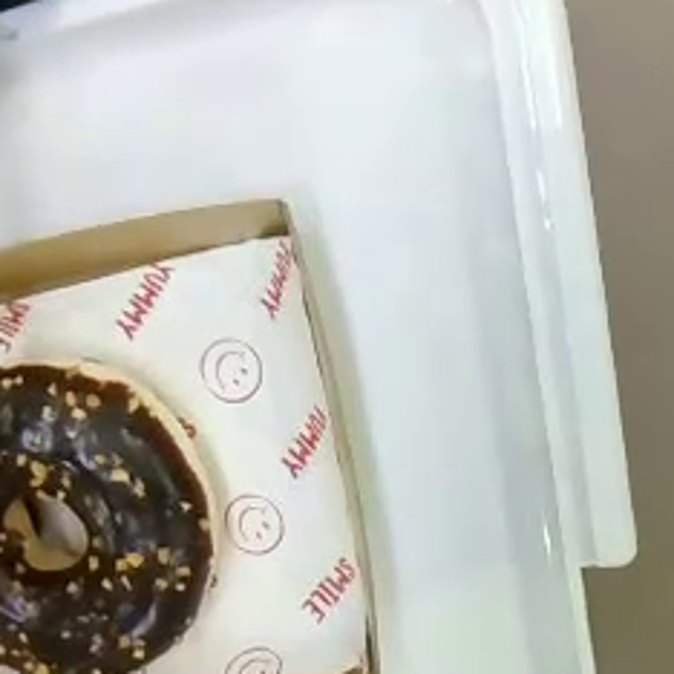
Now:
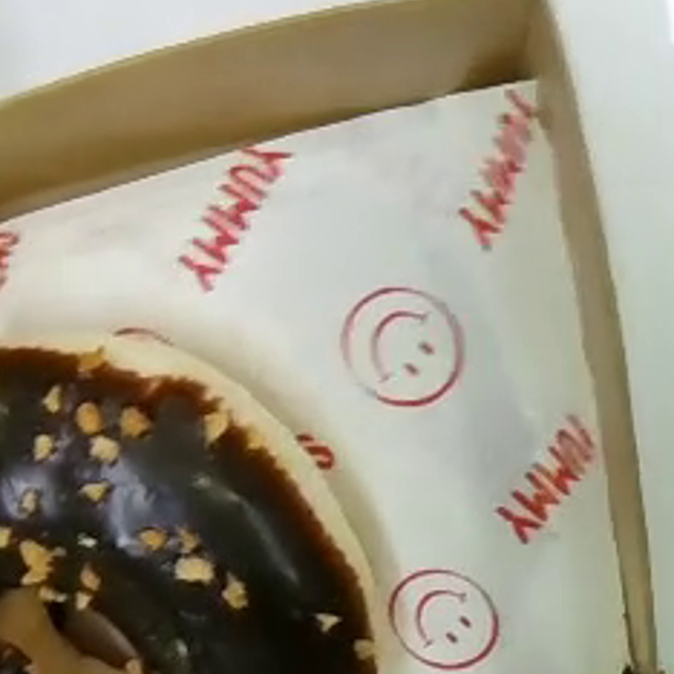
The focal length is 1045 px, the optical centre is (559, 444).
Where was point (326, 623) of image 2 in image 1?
[185, 507]
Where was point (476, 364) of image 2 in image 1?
[268, 380]
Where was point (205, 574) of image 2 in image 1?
[125, 478]
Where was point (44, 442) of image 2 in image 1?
[47, 410]
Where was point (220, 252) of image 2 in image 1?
[138, 318]
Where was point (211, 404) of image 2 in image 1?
[131, 394]
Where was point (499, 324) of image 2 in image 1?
[279, 358]
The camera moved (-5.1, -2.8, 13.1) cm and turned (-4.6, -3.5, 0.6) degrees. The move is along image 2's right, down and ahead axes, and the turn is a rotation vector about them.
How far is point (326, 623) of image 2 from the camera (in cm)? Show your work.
In image 1: (185, 507)
Lens distortion: too large to triangulate
Estimated depth ≈ 13.9 cm
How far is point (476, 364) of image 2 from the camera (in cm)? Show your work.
In image 1: (268, 380)
Lens distortion: too large to triangulate
Estimated depth ≈ 14.5 cm
